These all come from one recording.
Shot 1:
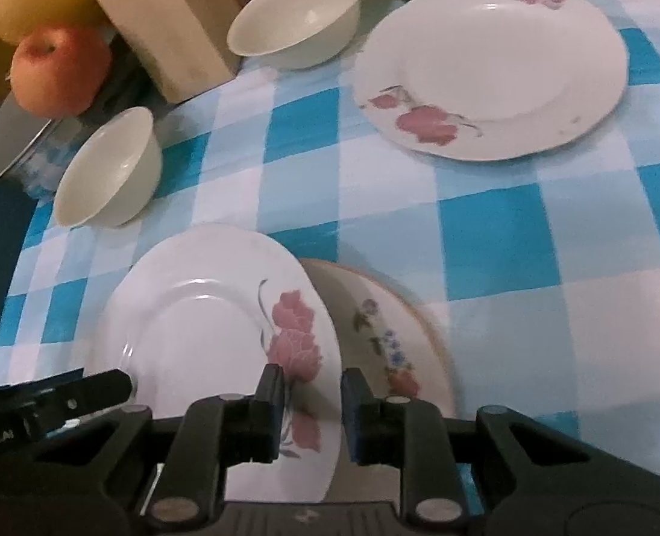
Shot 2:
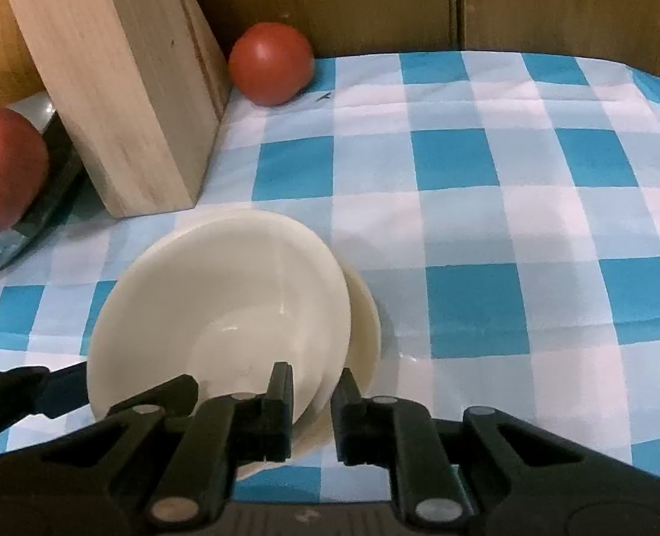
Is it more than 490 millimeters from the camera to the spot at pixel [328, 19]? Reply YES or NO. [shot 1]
NO.
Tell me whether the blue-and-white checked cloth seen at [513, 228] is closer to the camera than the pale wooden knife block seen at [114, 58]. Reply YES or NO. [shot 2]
NO.
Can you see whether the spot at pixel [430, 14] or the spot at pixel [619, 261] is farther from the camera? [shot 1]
spot at pixel [430, 14]
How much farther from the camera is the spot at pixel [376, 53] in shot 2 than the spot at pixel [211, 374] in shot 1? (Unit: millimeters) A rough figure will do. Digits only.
196
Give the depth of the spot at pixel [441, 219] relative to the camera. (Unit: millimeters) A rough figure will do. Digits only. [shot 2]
273
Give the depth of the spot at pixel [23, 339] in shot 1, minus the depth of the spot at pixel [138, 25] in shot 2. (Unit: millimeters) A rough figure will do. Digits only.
126
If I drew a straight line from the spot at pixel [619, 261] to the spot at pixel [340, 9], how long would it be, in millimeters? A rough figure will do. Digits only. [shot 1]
273
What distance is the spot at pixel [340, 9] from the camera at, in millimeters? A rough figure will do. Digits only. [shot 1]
313
